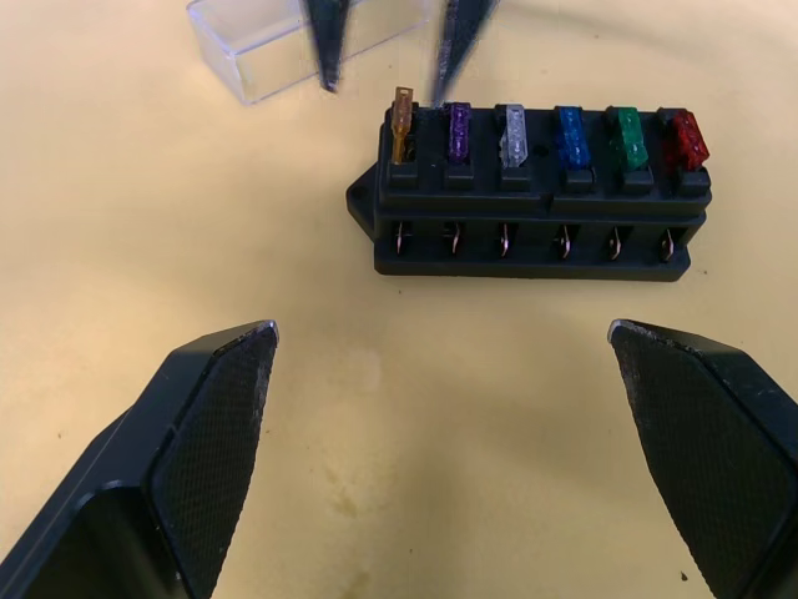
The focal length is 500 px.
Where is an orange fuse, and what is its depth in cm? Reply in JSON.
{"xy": [402, 124], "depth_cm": 13.9}
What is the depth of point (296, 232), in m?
0.167
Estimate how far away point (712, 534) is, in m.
0.070
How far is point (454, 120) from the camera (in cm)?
14.0
